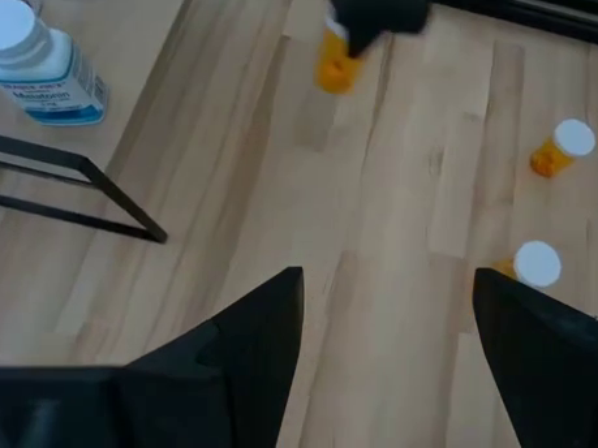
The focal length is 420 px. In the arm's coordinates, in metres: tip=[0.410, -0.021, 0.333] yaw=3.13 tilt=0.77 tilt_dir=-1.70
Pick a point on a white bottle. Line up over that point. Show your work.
White bottle: pixel (34, 63)
Where the gripper would land: (329, 373)
Gap right in the image ≈ -0.195 m
Gap up in the image ≈ 0.160 m
Image right, in the arm's axes = (cos(yaw), sin(yaw)) = (cos(3.13), sin(3.13)) = (-1.000, 0.012)
Image up, in the arm's axes = (-sin(yaw), cos(yaw)) = (-0.012, -1.000)
Move = gap right × image right + gap up × image up = -0.195 × (-1.000, 0.012) + 0.160 × (-0.012, -1.000) = (0.193, -0.162) m
New position = tip + move = (0.410, -0.021) + (0.193, -0.162) = (0.603, -0.183) m
Length of the move = √(0.193² + (-0.162)²) = 0.252 m
Lined up before moving (within 0.02 m)? 0.252 ≥ 0.02, so no
